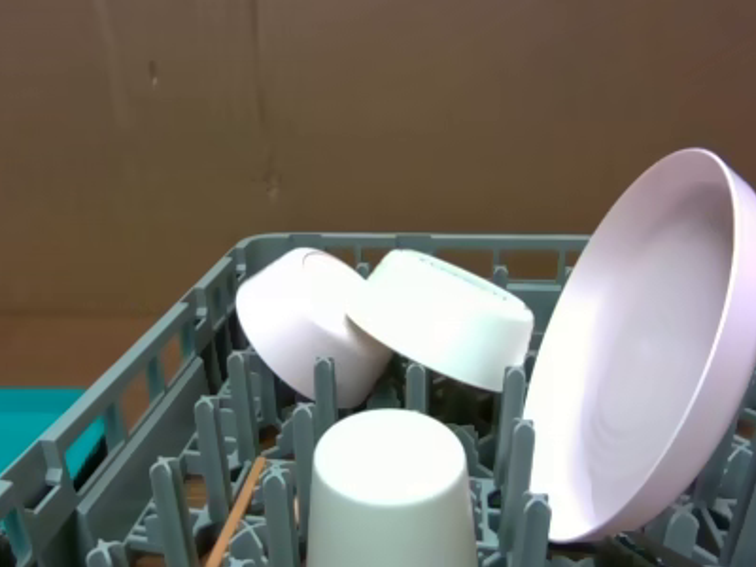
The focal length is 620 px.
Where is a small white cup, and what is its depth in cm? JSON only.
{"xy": [390, 530], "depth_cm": 20.3}
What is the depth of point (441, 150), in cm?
54.5
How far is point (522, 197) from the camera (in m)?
0.551
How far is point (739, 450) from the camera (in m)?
0.336
